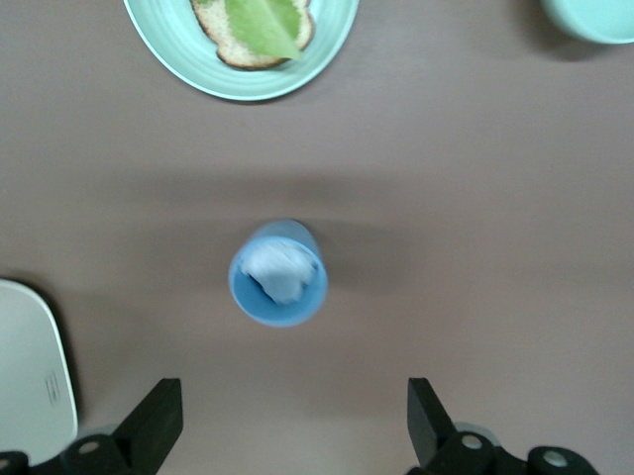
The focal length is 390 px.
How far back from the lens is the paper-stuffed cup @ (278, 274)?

0.357 meters, roughly.

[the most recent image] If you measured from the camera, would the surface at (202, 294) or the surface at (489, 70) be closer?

It's the surface at (489, 70).

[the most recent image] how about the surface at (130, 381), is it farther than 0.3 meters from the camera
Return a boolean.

True

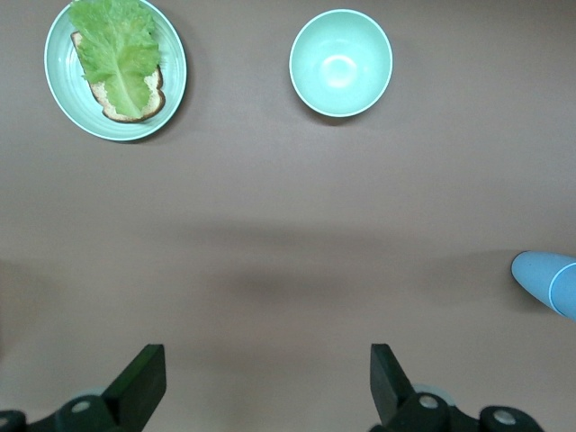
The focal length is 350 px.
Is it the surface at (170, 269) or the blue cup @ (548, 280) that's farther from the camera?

The surface at (170, 269).

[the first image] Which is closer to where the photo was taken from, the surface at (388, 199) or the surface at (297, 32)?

The surface at (297, 32) sits closer.

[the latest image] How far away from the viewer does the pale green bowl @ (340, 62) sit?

Depth: 0.493 meters.

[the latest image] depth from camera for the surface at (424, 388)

0.591 meters from the camera.

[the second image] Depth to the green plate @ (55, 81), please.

About 0.493 meters.

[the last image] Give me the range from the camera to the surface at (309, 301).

About 0.568 meters from the camera.

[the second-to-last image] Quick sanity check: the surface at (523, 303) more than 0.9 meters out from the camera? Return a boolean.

False

